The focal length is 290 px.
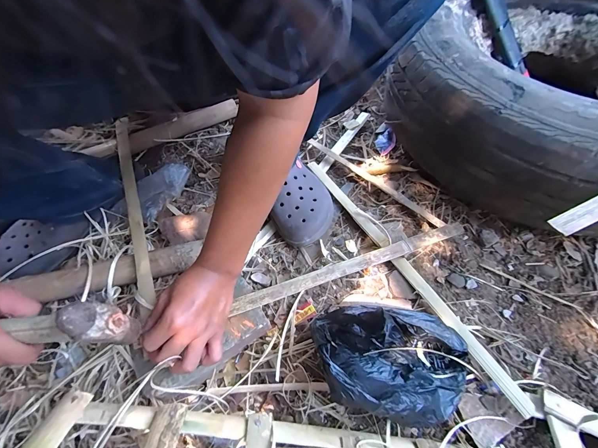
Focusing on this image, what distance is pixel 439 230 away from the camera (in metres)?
0.487

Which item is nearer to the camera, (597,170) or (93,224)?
(597,170)

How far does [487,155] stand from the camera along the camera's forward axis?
418 mm

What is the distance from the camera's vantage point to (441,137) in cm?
46.7

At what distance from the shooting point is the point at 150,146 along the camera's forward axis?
63.0 cm

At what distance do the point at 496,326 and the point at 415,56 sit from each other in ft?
1.441

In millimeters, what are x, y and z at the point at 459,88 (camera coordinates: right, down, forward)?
(227, -193, 414)

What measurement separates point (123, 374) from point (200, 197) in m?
0.319

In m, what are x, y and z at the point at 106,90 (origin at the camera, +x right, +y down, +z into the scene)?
(-0.249, -0.173, 0.376)

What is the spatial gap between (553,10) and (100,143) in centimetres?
103.4

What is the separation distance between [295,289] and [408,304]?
0.594 feet

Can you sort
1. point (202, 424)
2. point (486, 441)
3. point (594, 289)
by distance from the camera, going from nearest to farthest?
point (202, 424) < point (486, 441) < point (594, 289)

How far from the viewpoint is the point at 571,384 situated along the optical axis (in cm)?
41.3

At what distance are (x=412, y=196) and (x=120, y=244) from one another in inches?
21.09

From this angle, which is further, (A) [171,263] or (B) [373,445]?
(A) [171,263]

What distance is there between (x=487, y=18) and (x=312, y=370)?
2.339 ft

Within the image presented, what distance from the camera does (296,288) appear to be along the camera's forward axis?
0.406 metres

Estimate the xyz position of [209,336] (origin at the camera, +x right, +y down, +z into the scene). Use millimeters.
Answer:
(-106, 134, 345)

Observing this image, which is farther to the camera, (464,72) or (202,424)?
(464,72)

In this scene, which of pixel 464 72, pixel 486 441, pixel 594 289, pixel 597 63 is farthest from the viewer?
pixel 597 63

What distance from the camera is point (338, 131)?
655mm

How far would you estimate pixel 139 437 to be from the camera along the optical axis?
1.118 feet

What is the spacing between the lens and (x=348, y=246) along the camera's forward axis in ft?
1.681
